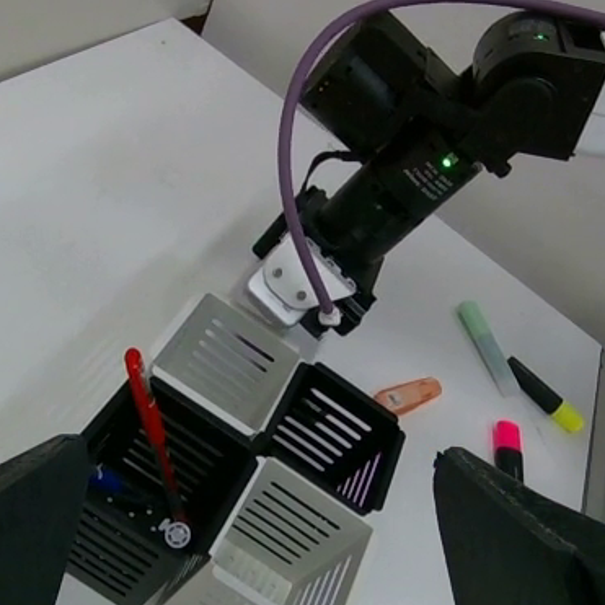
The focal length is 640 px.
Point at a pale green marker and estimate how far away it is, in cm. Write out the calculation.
Pixel: (468, 313)
Edge pixels: (463, 302), (511, 395)
Apparent size = √((511 − 463)² + (395 − 302)²) = 105 px
Real size ≈ 11.5 cm
Depth = focal length × real size / apparent size = 640 × 11.5 / 105 = 70.1 cm
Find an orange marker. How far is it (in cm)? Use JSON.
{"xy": [410, 390], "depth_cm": 59.6}
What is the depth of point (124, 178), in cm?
60.2
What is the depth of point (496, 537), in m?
0.11
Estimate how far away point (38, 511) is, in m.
0.12
